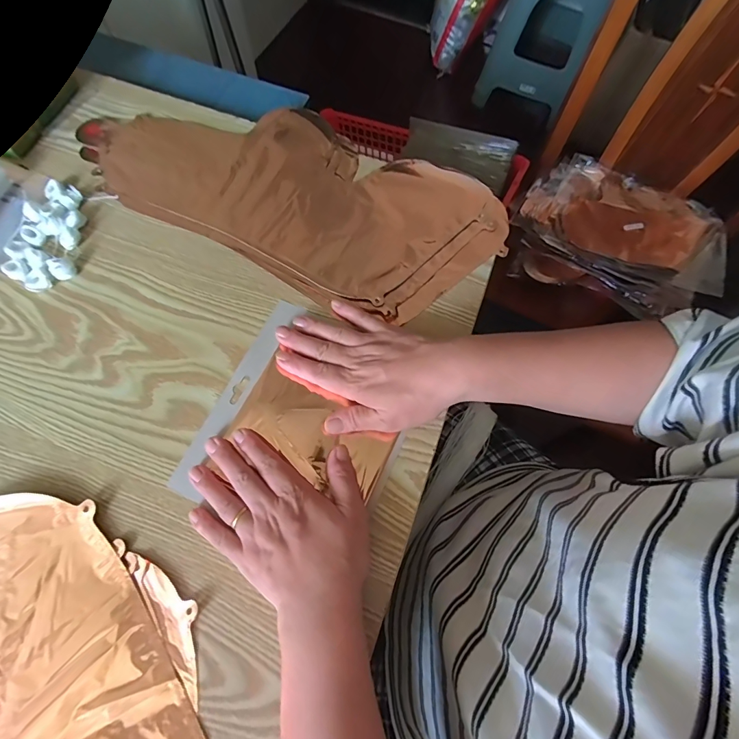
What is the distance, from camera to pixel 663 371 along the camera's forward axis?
0.29m

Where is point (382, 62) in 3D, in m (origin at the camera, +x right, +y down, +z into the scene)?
(0.063, -1.446, 1.819)

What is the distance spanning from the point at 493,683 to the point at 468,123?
2.21 metres

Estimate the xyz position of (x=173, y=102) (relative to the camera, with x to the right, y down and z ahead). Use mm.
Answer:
(-238, -324, 468)

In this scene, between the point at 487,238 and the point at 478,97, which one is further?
the point at 478,97

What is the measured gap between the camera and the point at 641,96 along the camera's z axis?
663mm

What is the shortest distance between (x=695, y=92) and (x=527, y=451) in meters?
0.67

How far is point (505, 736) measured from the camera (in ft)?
0.72

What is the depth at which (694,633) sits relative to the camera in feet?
0.56

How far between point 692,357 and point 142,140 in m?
0.58

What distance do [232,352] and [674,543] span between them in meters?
0.34

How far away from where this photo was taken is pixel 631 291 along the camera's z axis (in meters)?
0.67

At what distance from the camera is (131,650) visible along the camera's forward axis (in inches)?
10.91

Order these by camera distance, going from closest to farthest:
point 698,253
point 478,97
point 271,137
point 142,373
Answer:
point 142,373, point 271,137, point 698,253, point 478,97

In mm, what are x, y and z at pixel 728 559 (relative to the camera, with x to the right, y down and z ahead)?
(162, 85, 174)

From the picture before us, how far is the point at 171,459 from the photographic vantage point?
1.075 ft

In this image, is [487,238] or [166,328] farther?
[487,238]

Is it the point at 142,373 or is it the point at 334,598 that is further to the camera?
the point at 142,373

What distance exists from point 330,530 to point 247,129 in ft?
1.50

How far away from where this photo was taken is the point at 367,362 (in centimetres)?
32.9

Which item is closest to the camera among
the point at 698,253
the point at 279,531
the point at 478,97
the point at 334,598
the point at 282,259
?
the point at 334,598

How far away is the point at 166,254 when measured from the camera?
0.40m

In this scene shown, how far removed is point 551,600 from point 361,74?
232.2 cm
